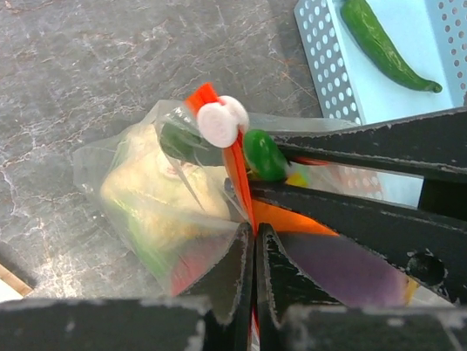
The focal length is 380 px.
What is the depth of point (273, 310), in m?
0.07
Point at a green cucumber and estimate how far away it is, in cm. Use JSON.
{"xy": [359, 17], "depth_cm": 41.9}
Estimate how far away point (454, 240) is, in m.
0.09
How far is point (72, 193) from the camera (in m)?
0.34
